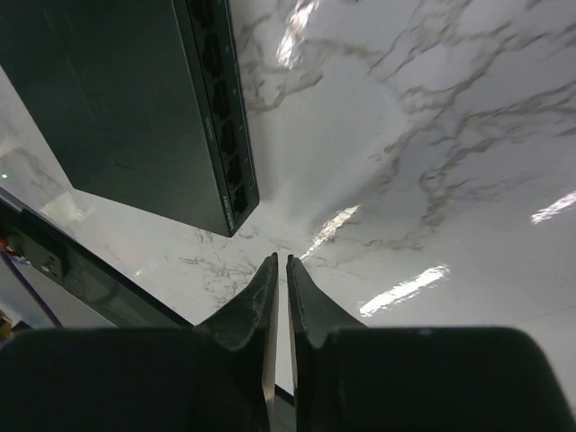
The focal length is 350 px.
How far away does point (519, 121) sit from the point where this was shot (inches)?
Estimated at 3.8 inches.
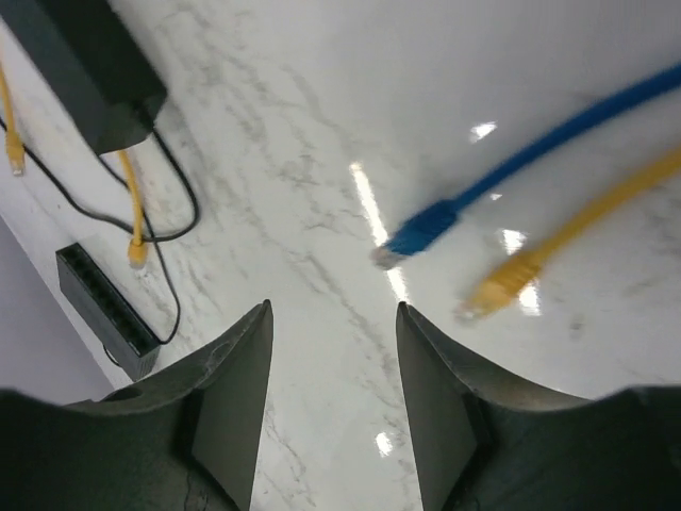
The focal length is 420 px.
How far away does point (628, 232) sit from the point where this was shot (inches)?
Estimated at 5.4 inches.
